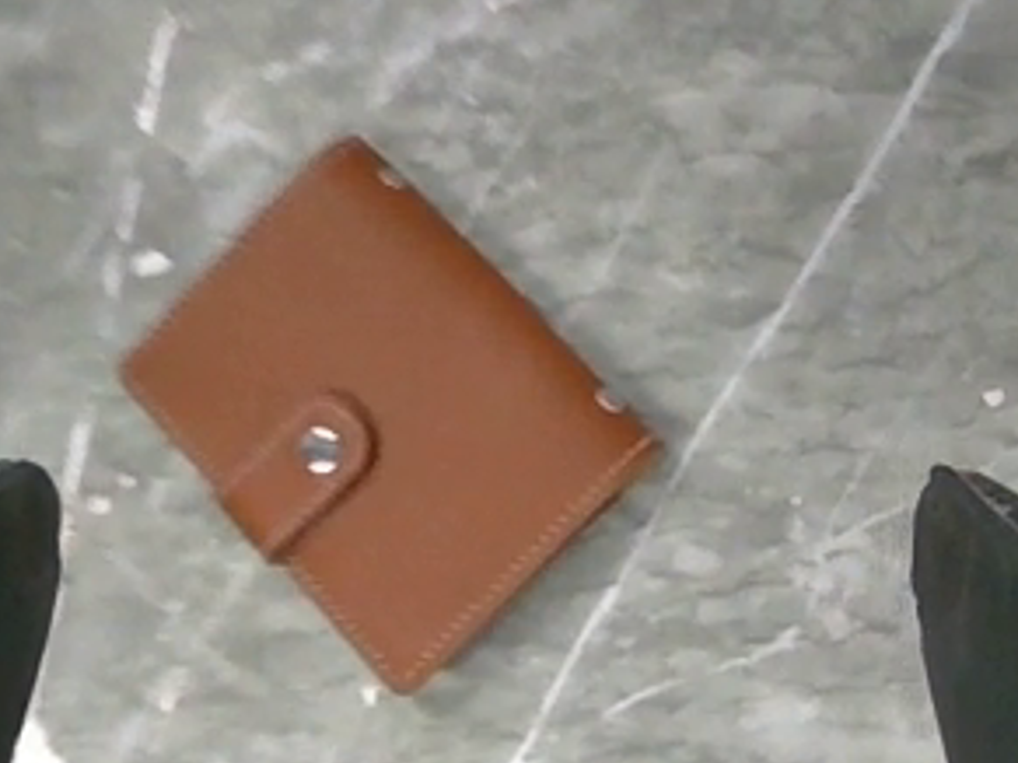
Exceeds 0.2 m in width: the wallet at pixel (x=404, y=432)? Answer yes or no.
no

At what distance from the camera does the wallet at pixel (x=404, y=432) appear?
0.336 m

